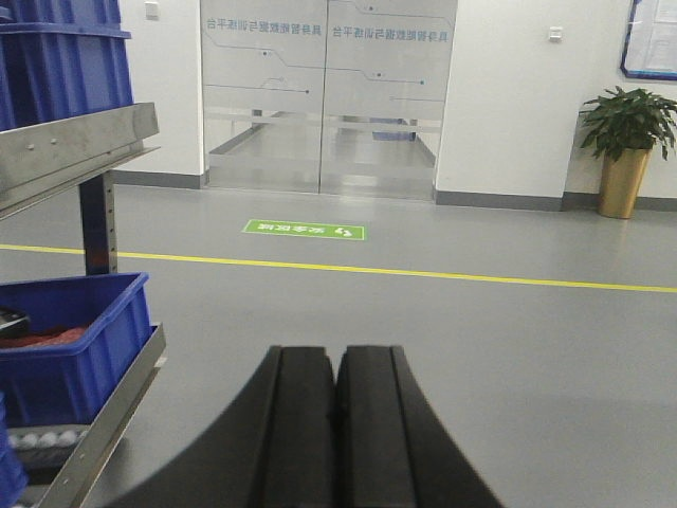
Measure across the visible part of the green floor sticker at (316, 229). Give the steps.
Physical span ≈ 75.4 cm
Edges: (247, 225), (365, 233)
Apparent span = √((365 − 247)² + (233 − 225)²) = 118 px
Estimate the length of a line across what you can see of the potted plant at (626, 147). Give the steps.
Physical span ≈ 91.3 cm
Edges: (622, 217), (630, 91)
Apparent span = √((630 − 622)² + (217 − 91)²) = 126 px
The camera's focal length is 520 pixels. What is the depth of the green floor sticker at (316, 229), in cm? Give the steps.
Distance = focal length × physical span ÷ apparent span = 520 × 75.4 ÷ 118 = 332.3 cm
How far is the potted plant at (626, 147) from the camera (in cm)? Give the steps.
Distance = focal length × physical span ÷ apparent span = 520 × 91.3 ÷ 126 = 376.8 cm
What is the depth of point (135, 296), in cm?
119.6
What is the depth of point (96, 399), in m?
1.001
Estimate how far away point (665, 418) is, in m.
1.646
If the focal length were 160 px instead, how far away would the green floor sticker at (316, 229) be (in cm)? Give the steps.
Distance = focal length × physical span ÷ apparent span = 160 × 75.4 ÷ 118 = 102.2 cm
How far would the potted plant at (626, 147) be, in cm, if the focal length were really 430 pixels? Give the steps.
Distance = focal length × physical span ÷ apparent span = 430 × 91.3 ÷ 126 = 311.6 cm
